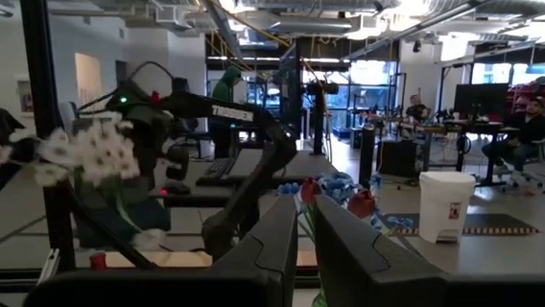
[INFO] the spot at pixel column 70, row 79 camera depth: 502 cm
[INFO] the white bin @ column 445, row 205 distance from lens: 282 cm
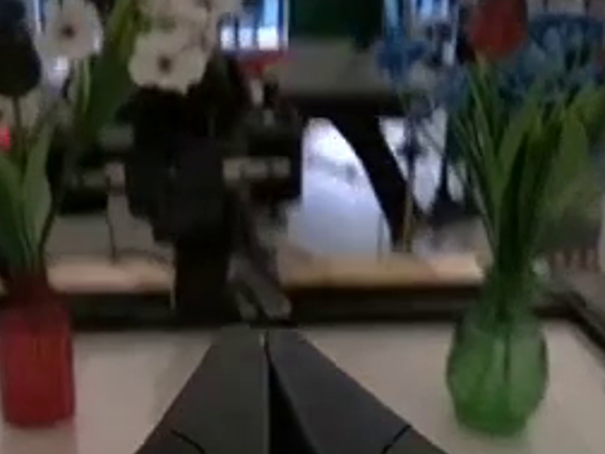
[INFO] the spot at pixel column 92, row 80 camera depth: 50 cm
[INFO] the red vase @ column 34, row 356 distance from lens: 56 cm
